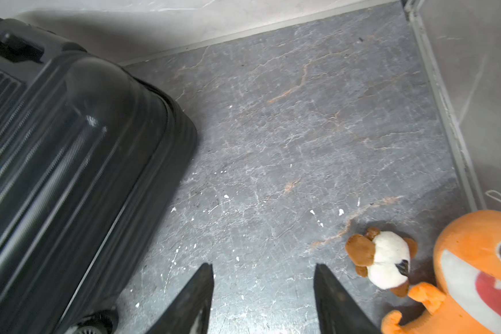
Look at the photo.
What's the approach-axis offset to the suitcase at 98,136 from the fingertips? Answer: 14.8 centimetres
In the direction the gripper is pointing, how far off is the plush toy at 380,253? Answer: 13.2 centimetres
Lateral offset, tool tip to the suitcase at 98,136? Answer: left: 19.7 centimetres
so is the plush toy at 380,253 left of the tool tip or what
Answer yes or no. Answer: no
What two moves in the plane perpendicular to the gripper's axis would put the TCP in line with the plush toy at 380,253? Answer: right: 16.1 centimetres, down: 14.5 centimetres
